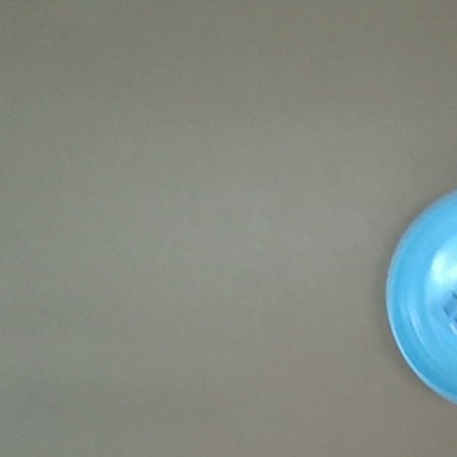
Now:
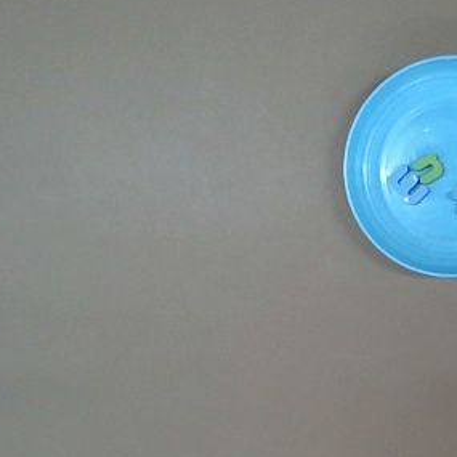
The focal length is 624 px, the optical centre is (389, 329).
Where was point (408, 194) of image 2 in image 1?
[454, 323]
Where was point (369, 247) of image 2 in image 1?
[415, 375]
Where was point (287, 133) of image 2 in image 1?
[332, 260]
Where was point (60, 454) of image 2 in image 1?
out of view
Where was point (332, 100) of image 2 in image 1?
[377, 226]
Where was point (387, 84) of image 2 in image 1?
[430, 213]
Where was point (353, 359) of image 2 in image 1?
out of view
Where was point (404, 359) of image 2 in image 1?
out of view
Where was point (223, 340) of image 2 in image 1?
out of view
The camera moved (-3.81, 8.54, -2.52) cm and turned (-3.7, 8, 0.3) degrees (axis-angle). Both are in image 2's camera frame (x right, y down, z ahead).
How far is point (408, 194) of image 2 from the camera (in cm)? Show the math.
Same point in image 1: (454, 323)
Lens distortion: small
Corrected for the turn = (454, 323) rotated by (3.7, -8, -0.3) degrees = (367, 283)
Shift in y = 283 - 194 = 89 px
Pixels from centre = 283 - 329 = -46 px
Depth = (focal length * move down - pixels from centre * move ahead) / shift = (624 * 8.54 - (-46) * (-2.52)) / 89 = (5328.96 - 115.92) / 89 = 5213.04 / 89 = 58.6 cm
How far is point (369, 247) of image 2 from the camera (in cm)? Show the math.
Same point in image 1: (415, 375)
Lens distortion: small
Corrected for the turn = (415, 375) rotated by (3.7, -8, -0.3) degrees = (328, 335)
Shift in y = 335 - 247 = 88 px
Pixels from centre = 335 - 329 = 6 px
Depth = (focal length * move down - pixels from centre * move ahead) / shift = (624 * 8.54 - 6 * (-2.52)) / 88 = (5328.96 - (-15.12)) / 88 = 5344.08 / 88 = 60.7 cm
